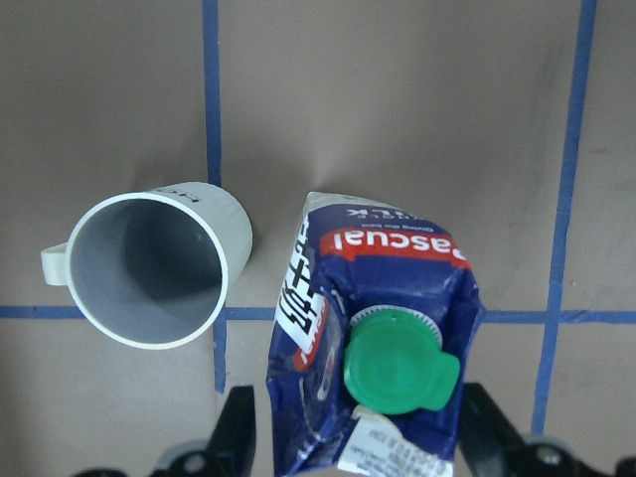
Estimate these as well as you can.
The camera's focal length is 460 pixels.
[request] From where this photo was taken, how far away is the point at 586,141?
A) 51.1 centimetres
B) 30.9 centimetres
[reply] B) 30.9 centimetres
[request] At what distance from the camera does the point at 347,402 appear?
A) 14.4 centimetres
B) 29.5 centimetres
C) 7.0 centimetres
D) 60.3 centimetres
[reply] A) 14.4 centimetres
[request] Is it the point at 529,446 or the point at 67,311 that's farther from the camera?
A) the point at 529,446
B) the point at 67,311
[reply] B) the point at 67,311
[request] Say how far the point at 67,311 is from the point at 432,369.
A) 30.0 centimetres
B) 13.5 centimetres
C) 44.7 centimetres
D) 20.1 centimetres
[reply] A) 30.0 centimetres
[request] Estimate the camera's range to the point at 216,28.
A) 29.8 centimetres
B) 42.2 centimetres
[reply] A) 29.8 centimetres
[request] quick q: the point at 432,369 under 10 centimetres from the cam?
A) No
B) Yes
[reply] A) No
